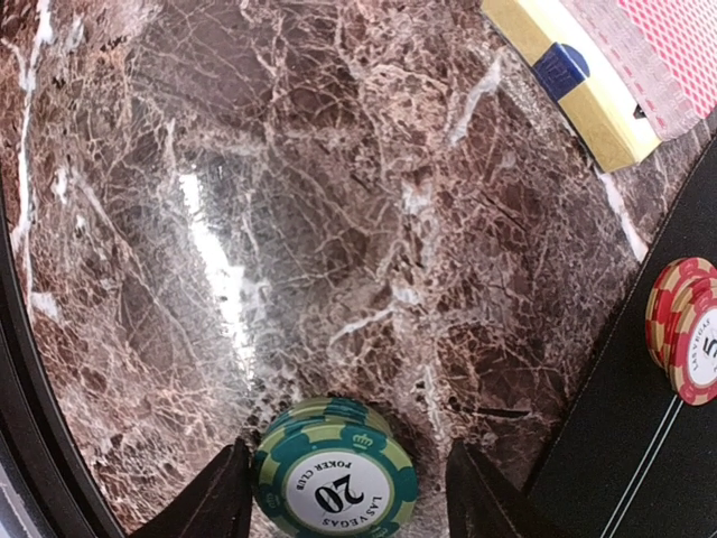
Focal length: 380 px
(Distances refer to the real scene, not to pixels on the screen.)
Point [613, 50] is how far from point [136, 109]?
14 centimetres
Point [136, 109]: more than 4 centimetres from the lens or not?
yes
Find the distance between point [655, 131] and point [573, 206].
3 centimetres
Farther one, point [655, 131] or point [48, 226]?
point [48, 226]
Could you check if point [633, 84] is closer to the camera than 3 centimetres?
no
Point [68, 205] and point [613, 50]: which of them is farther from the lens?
point [68, 205]
